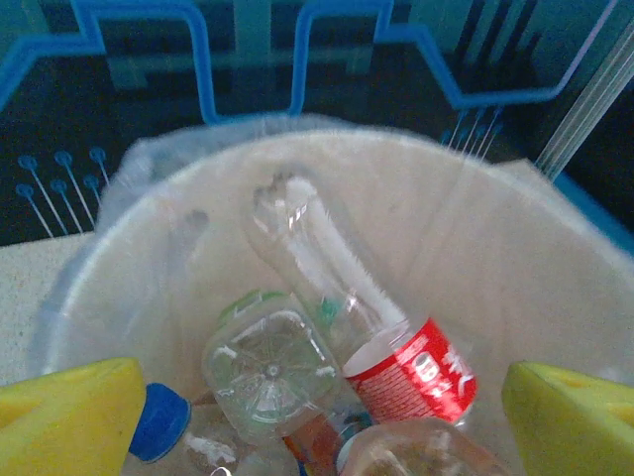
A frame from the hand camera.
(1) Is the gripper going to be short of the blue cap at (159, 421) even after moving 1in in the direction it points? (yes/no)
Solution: Yes.
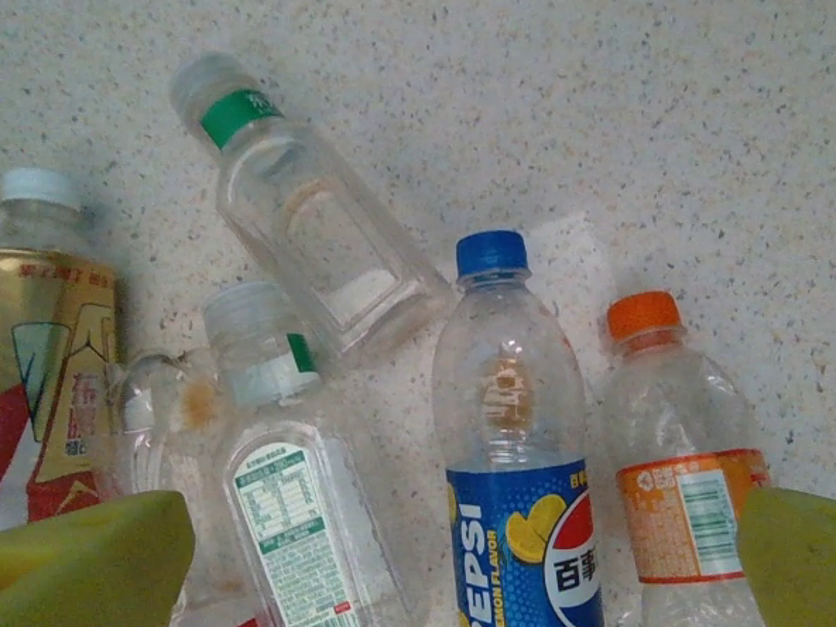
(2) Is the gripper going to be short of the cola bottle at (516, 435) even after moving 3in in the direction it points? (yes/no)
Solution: Yes.
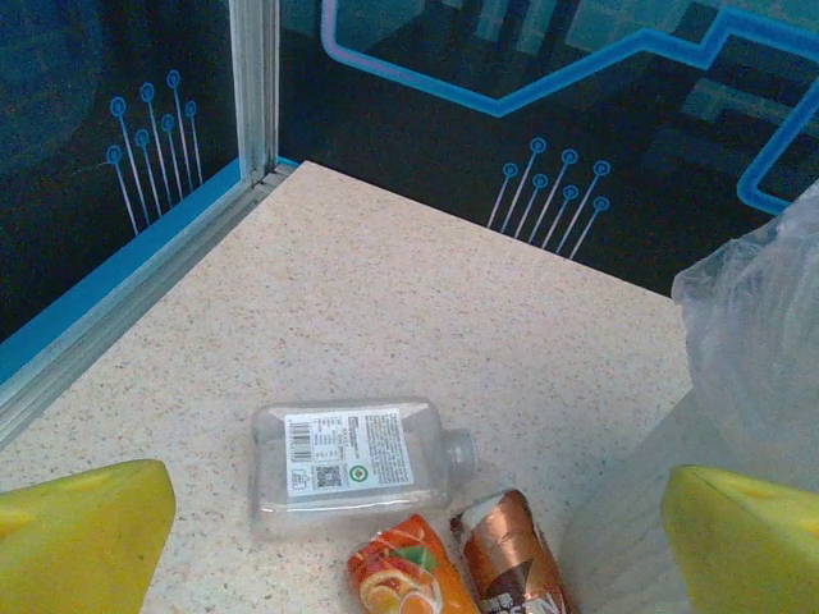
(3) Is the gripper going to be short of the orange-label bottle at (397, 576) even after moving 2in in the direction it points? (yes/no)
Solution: Yes.
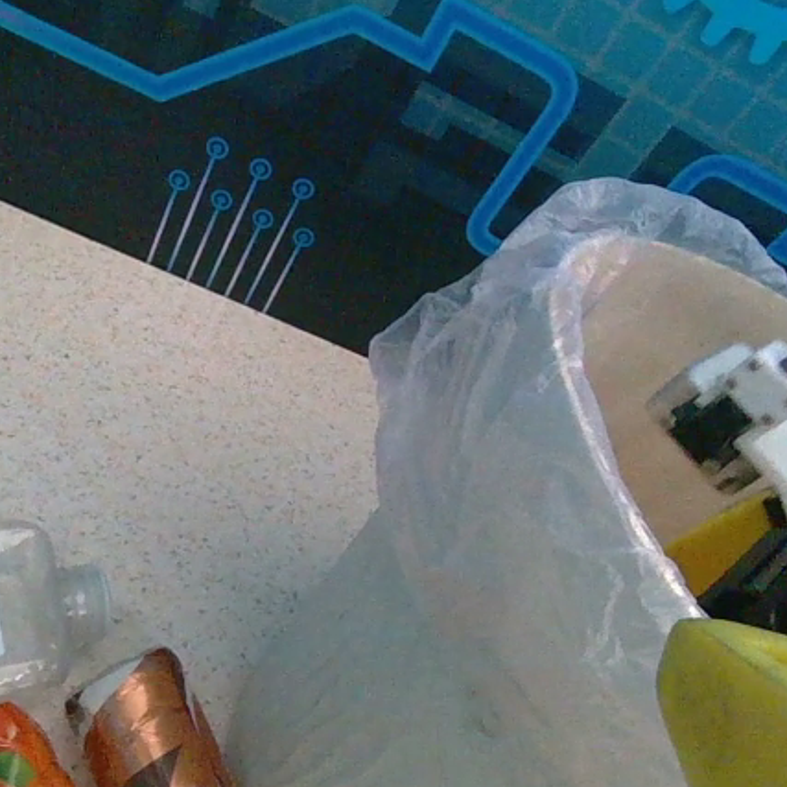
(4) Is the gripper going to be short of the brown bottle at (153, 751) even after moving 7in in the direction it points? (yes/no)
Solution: No.
